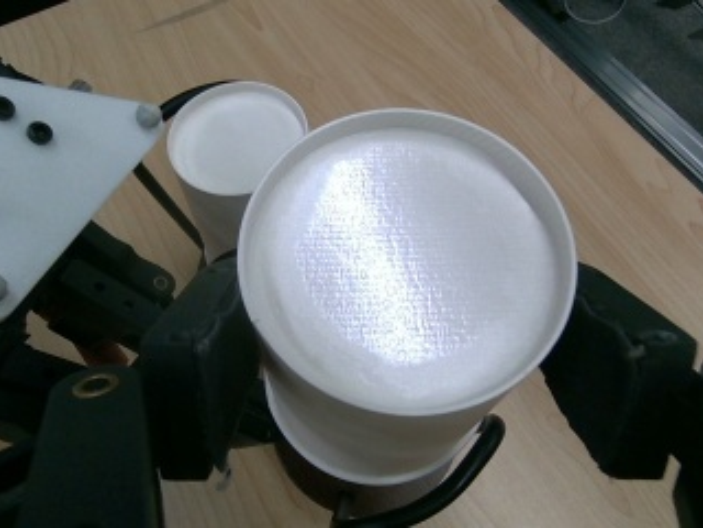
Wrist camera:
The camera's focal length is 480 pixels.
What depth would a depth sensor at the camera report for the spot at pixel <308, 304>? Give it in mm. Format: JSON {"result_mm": 79}
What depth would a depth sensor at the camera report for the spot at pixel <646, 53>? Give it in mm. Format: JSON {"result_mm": 1226}
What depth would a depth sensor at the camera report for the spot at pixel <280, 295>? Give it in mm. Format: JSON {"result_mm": 79}
